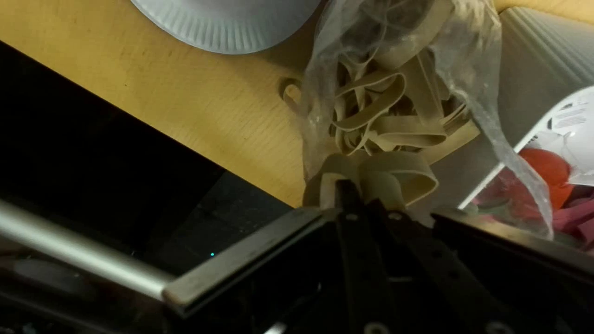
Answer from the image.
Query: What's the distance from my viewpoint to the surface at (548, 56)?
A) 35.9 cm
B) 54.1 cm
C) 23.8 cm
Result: C
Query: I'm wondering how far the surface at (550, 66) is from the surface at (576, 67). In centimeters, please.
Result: 1.5 cm
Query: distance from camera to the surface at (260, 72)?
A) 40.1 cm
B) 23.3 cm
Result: A
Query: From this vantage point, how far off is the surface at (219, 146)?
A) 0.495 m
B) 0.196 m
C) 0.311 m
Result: A
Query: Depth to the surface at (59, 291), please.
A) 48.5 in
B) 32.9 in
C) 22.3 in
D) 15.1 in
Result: C
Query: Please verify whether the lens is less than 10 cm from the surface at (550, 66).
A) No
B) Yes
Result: A
